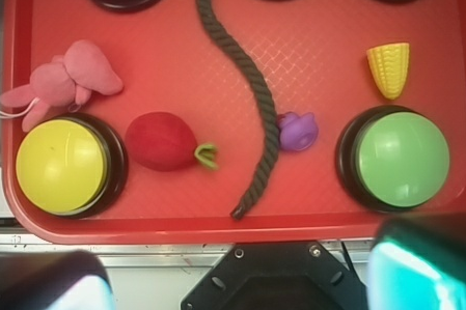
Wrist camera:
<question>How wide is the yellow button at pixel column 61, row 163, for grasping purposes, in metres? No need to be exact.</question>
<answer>0.07 m, roughly.</answer>
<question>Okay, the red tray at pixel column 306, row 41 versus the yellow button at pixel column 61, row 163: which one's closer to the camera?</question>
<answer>The yellow button, I think.</answer>
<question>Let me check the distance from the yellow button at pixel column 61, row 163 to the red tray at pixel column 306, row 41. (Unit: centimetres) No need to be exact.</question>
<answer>I'd say 21 cm.</answer>
